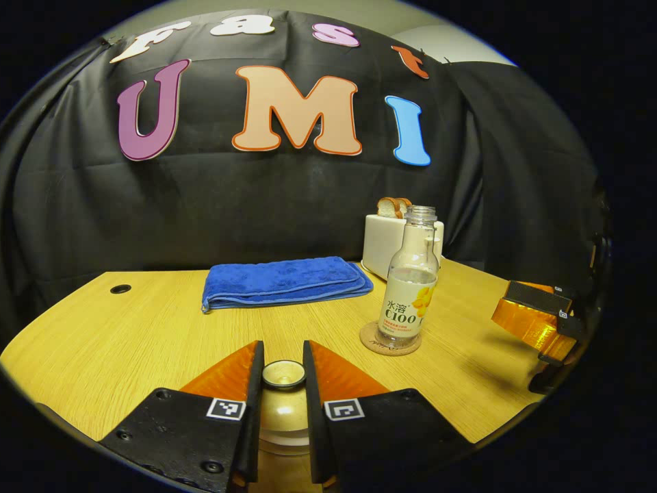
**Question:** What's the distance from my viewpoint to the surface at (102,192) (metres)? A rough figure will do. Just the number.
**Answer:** 0.31

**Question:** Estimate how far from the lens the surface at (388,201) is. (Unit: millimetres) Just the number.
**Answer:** 499

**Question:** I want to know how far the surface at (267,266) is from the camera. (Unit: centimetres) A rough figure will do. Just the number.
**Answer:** 49

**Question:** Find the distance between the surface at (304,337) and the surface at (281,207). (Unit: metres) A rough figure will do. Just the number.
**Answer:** 0.36

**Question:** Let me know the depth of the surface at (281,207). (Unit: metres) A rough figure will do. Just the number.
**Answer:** 0.52

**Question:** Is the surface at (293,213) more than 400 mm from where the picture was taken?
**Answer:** Yes

